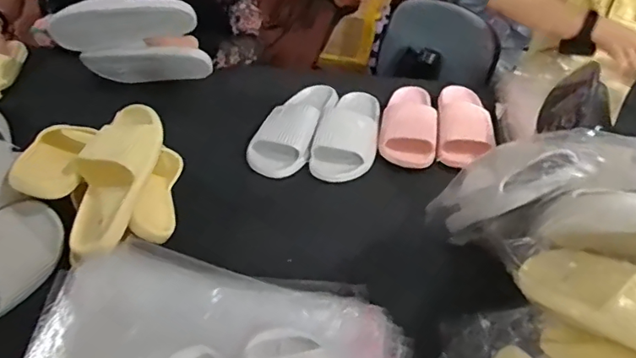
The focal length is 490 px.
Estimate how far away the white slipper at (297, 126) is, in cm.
95.3
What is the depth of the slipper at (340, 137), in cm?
93.1
